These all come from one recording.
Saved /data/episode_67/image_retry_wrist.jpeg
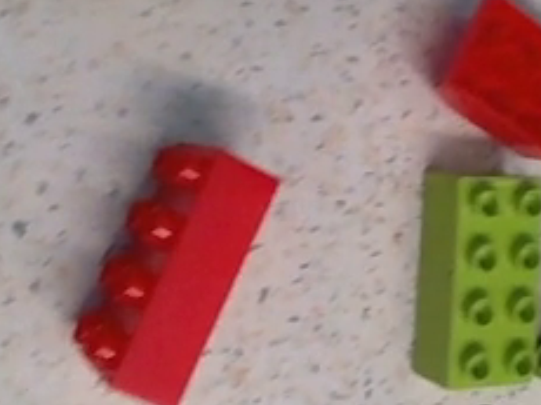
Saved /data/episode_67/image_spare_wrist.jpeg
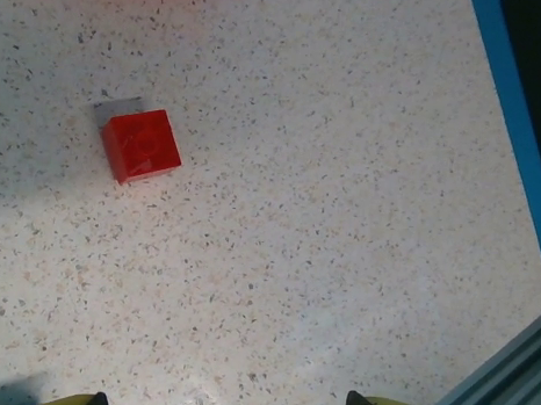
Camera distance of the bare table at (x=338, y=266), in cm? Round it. 33 cm
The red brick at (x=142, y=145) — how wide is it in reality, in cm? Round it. 4 cm
